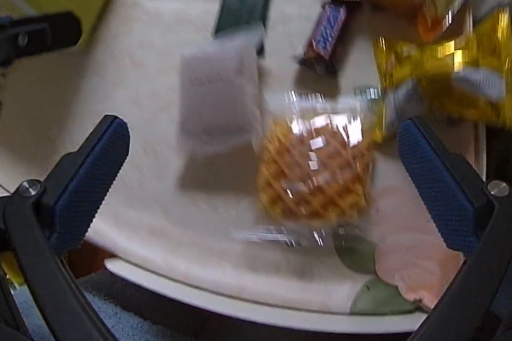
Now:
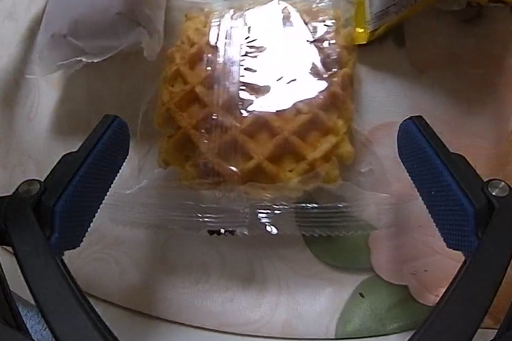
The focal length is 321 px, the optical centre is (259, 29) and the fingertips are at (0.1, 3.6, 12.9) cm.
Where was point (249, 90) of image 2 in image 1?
[311, 168]
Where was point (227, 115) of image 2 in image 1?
[299, 182]
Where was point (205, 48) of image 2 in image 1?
[287, 143]
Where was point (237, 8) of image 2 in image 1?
[306, 117]
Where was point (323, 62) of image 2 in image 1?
[352, 155]
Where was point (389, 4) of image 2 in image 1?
[395, 120]
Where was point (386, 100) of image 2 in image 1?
[390, 173]
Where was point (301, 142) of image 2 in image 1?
[338, 198]
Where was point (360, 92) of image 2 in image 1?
[374, 169]
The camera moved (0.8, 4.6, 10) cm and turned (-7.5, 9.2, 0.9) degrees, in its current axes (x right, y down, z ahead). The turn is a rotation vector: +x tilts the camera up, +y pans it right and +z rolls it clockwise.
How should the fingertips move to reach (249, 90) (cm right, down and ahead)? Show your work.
In image 1: (311, 168)
Lens distortion: too large to triangulate
Depth ≈ 12.5 cm
Right of the camera = (x - centre x) * depth / focal length = (249 - 259) * 12.5 / 321 = -0.4 cm
Down from the camera = (y - centre y) * depth / focal length = (90 - 29) * 12.5 / 321 = 2.4 cm
From the fingertips = (right, down, depth) - fingertips = (-0.4, 2.4, 12.5) - (0.1, 3.6, 12.9) = (-0.5, -1.2, -0.4) cm
Between the fingers? maybe
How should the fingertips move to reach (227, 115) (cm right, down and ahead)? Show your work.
In image 1: (299, 182)
Lens distortion: too large to triangulate
Depth ≈ 12.0 cm
Right of the camera = (x - centre x) * depth / focal length = (227 - 259) * 12.0 / 321 = -1.2 cm
Down from the camera = (y - centre y) * depth / focal length = (115 - 29) * 12.0 / 321 = 3.2 cm
From the fingertips = (right, down, depth) - fingertips = (-1.2, 3.2, 12.0) - (0.1, 3.6, 12.9) = (-1.3, -0.4, -0.9) cm
Between the fingers? yes
